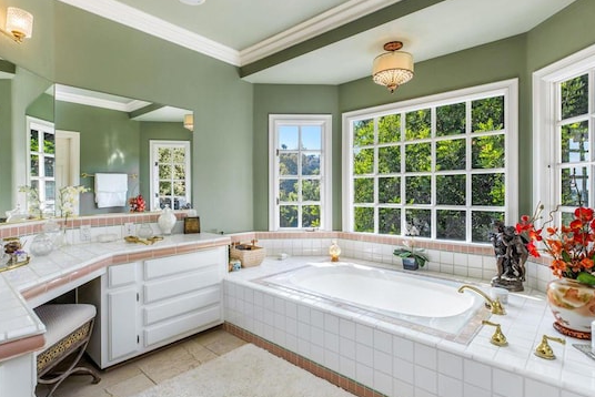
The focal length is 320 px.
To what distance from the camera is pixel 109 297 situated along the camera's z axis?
6.86 ft

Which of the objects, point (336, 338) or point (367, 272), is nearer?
point (336, 338)

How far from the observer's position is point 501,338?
1.64 meters

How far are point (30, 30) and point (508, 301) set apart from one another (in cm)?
359

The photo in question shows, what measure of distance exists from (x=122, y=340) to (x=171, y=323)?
1.18ft

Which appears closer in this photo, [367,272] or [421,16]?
[421,16]

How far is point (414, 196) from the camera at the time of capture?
326 centimetres

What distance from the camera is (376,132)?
3485mm

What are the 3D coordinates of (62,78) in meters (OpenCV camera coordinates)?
(-1.73, -0.88, 2.28)

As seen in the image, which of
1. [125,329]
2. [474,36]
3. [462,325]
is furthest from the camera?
[474,36]

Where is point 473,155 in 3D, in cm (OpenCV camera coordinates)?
(159, -39, 294)

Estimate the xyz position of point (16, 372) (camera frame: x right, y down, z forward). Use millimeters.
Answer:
(-826, 510, 906)

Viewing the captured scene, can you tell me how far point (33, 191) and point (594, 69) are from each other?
151 inches

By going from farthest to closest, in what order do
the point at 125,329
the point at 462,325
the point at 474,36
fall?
the point at 474,36 > the point at 125,329 > the point at 462,325

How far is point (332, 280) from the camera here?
10.2 ft

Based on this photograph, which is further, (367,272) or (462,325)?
(367,272)

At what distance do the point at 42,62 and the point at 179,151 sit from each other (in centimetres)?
116

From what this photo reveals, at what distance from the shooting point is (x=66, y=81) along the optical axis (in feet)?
7.53

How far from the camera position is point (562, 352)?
1.57 metres

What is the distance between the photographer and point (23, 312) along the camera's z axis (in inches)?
41.4

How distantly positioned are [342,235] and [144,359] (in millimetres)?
2230

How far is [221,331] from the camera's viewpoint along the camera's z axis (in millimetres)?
2784

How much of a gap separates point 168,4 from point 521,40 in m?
2.83
